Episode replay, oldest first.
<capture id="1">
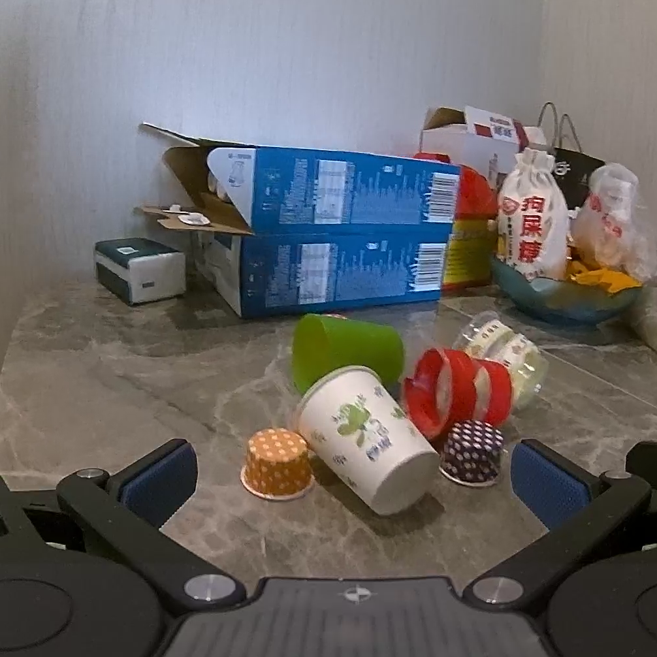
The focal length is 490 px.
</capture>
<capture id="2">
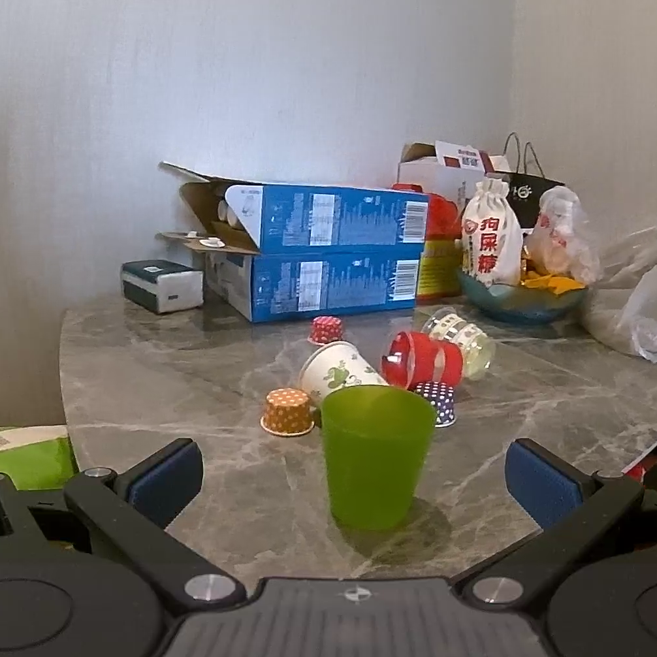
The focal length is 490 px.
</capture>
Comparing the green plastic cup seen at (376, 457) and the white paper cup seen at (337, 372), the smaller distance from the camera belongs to the green plastic cup.
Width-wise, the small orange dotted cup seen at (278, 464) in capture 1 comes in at 1.7 inches.
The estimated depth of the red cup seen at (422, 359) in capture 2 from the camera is 19.1 inches.
